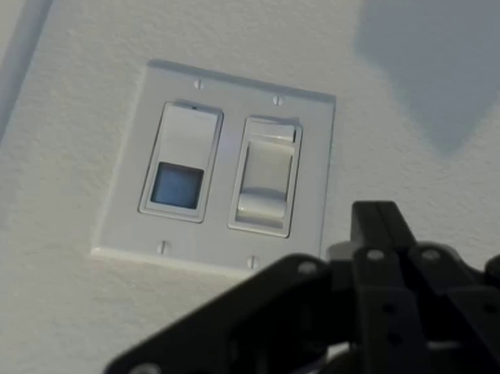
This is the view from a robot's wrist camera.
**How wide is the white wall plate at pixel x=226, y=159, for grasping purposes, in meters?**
Roughly 0.115 meters.

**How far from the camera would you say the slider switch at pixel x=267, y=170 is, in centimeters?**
Maybe 27.0 centimeters.

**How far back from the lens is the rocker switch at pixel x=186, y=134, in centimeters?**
It's roughly 26.9 centimeters from the lens.

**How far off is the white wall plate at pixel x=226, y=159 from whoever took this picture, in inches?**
It's 10.5 inches away.

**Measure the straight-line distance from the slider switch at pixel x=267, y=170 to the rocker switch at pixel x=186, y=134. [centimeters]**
About 4.9 centimeters, straight-line.

